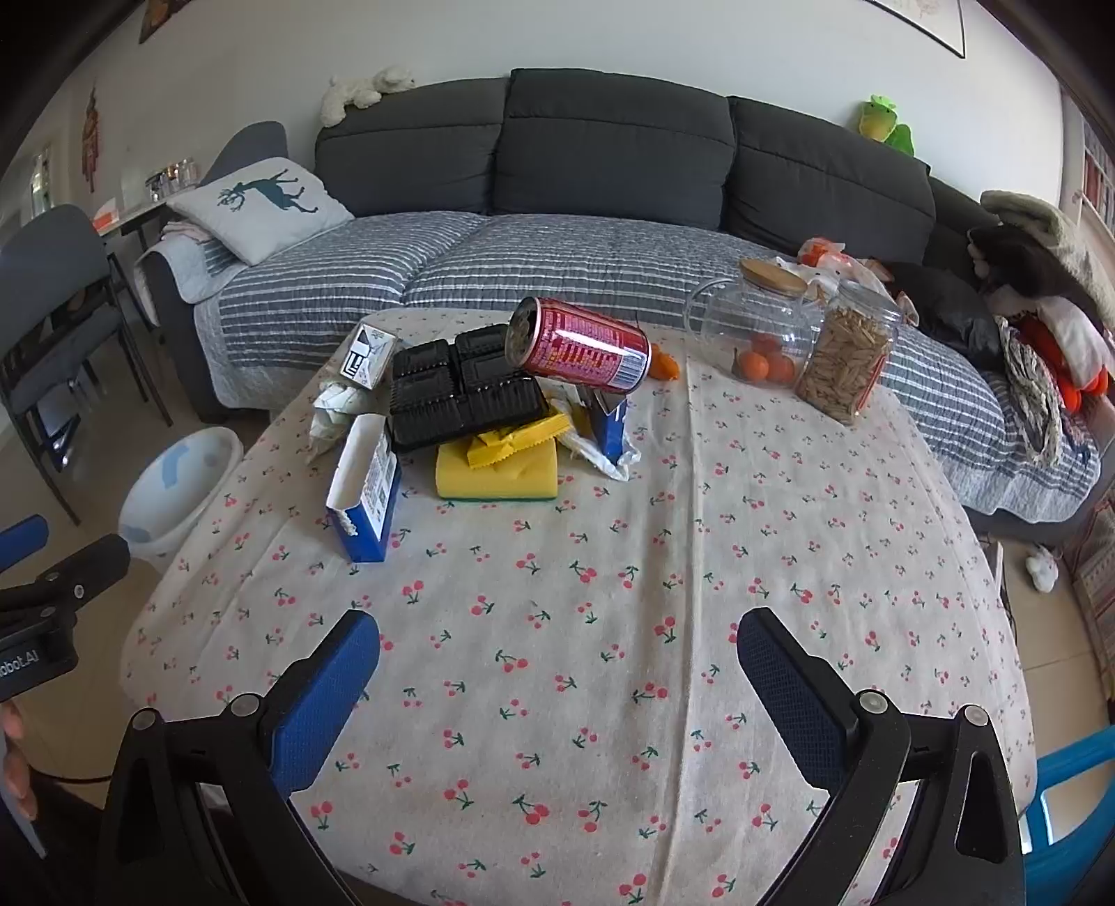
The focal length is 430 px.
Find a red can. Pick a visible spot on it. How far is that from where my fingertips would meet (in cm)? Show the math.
Where the fingertips would meet: pixel (564, 608), depth ≈ 12.9 cm
Red can: pixel (578, 344), depth ≈ 24.9 cm
Ahead = object depth - fingertip depth = 24.9 - 12.9 = 12.0 cm
Right of the fingertips ≈ 1.0 cm
Down from the fingertips ≈ -12.4 cm
Distance = sqrt(ahead^2 + right^2 + down^2) = sqrt(12.0^2 + 1.0^2 + (-12.4)^2) = 17.3 cm
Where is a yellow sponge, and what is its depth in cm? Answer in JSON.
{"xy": [498, 470], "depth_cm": 29.3}
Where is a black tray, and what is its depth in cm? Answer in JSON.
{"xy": [463, 393], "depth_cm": 27.7}
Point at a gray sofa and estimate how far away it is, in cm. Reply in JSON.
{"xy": [614, 161], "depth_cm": 77.8}
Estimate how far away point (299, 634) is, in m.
0.219
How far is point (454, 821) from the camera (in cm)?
15.6
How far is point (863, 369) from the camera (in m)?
0.365
